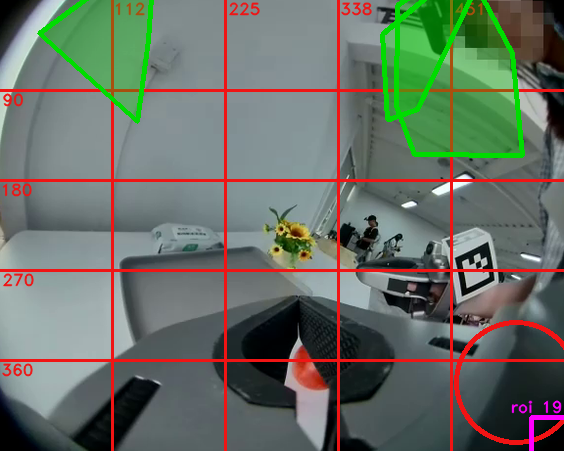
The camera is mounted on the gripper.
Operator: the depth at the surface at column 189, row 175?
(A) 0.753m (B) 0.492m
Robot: (B)
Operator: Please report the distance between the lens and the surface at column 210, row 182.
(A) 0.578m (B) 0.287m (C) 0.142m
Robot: (A)
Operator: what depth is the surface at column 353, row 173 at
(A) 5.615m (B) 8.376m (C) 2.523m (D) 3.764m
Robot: (D)
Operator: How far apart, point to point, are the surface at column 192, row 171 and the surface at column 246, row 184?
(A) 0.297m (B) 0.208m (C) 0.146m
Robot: (A)
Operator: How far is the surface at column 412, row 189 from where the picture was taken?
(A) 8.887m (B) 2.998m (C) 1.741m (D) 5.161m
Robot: (B)
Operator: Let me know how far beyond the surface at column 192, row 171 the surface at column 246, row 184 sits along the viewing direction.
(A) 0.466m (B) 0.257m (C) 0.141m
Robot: (B)
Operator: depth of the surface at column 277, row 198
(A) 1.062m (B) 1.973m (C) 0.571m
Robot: (A)
